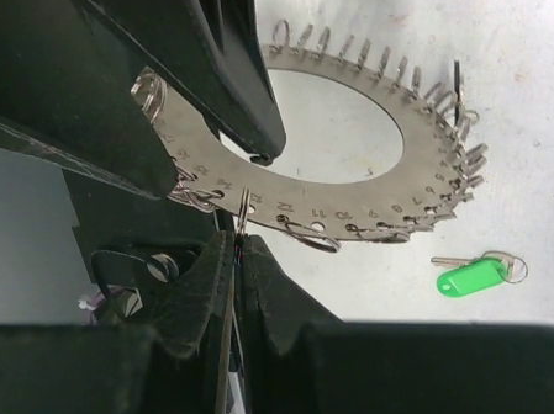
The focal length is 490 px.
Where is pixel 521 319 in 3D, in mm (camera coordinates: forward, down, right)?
(365, 81, 176)

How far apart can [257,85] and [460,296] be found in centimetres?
30.6

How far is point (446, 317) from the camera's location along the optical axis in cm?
38.1

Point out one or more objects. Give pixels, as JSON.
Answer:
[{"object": "flat grey hoop", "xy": [349, 202]}]

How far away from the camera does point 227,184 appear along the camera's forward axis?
16.1 cm

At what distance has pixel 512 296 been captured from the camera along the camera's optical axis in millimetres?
357

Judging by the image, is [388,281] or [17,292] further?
[17,292]

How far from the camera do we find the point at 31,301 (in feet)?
1.67

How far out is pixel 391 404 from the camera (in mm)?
31

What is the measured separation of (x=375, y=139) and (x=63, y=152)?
251mm

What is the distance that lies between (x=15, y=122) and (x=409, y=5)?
0.25m

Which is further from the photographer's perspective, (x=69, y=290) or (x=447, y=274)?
(x=69, y=290)

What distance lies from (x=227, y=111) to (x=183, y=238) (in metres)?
0.32

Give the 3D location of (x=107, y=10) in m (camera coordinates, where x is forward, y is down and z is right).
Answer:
(0.070, -0.030, -0.025)

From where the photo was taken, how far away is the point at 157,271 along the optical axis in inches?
16.61

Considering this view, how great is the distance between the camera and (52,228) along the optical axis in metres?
0.45

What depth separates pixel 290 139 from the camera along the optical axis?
340 millimetres

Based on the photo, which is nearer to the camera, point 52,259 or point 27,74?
point 27,74
